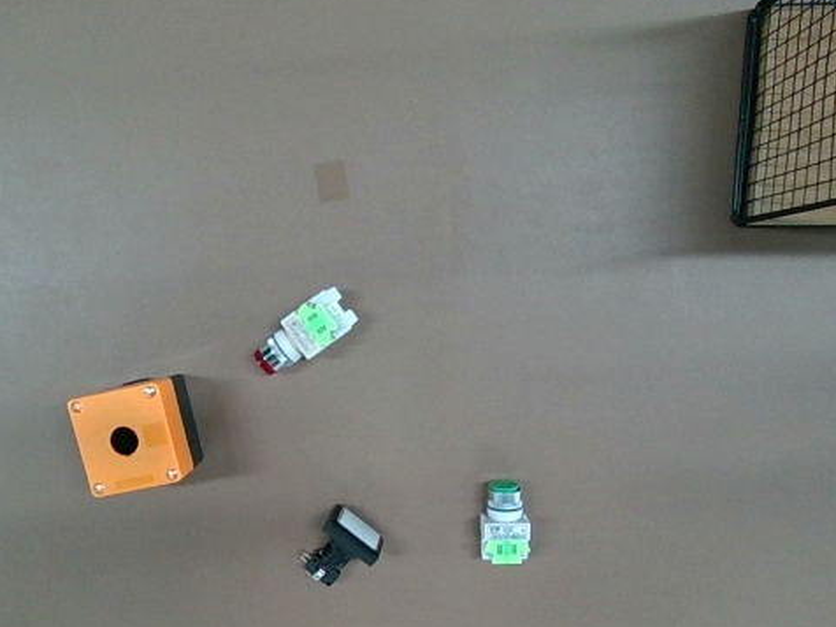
[INFO] true width of the orange box: 0.086 m
[INFO] the orange box camera depth: 0.500 m
